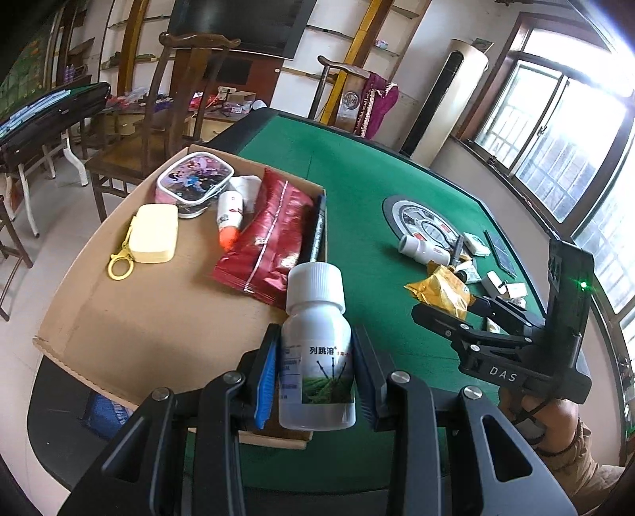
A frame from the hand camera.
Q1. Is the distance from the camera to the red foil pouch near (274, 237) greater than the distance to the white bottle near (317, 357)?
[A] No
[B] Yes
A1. B

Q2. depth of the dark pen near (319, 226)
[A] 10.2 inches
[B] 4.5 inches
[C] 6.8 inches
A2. A

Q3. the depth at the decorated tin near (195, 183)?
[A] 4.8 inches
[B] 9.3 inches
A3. B

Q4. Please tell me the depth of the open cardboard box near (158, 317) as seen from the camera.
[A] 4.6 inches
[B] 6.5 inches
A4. B

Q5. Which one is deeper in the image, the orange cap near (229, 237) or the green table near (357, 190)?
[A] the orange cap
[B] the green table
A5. B

